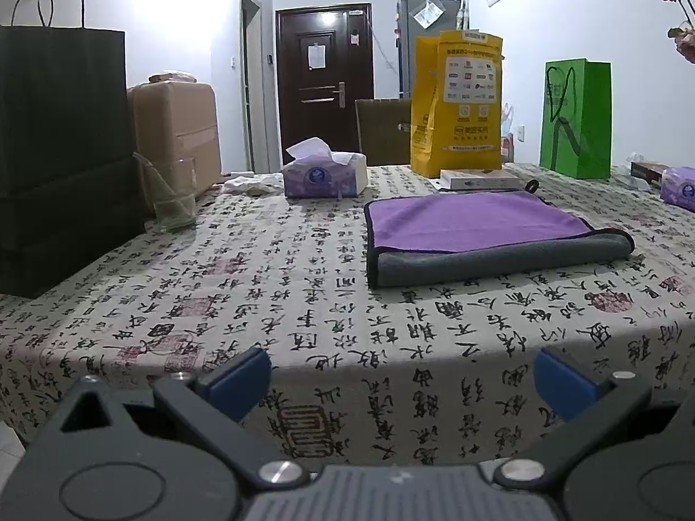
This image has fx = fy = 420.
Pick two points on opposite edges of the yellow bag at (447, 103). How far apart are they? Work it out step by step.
Actual size ≈ 19.4 cm
Edges: (411, 103), (501, 104)
Size in the image = √((501 − 411)² + (104 − 103)²) = 90 px
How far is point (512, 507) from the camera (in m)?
0.050
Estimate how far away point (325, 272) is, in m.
0.415
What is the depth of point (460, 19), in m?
3.051
